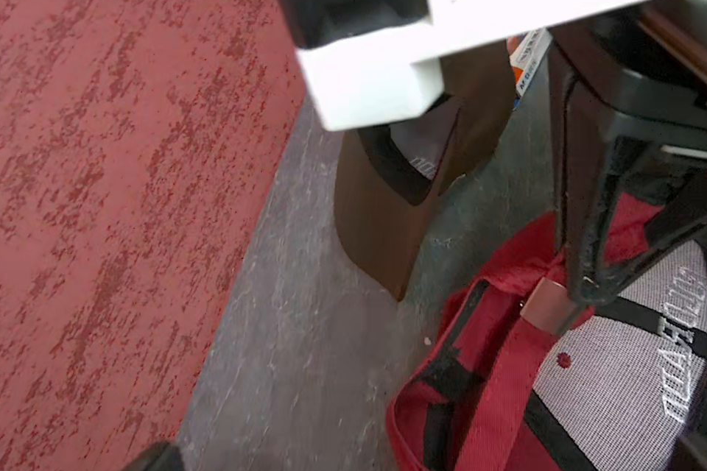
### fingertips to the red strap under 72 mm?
no

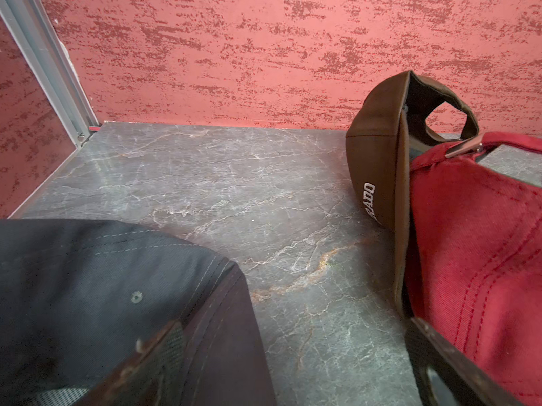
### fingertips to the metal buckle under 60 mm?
no

